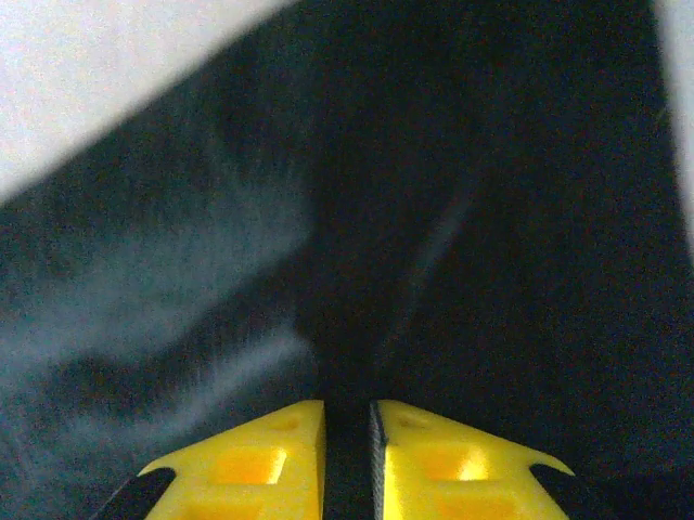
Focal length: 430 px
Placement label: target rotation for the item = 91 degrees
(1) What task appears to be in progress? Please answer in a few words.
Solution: Possibly handling a dark cloth.
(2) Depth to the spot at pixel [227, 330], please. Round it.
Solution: 9cm
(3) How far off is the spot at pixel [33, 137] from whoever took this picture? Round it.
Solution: 8cm
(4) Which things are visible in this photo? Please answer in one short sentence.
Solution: A dark piece of fabric on a pale surface and two yellow gripper fingers are visible.
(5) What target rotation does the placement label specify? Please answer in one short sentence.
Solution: The label specifies a target rotation of 91 degrees.
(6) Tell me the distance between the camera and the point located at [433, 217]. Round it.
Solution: 8cm
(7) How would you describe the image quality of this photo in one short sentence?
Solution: The image is dim, grainy and somewhat blurry.
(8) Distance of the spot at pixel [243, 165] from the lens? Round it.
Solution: 8cm
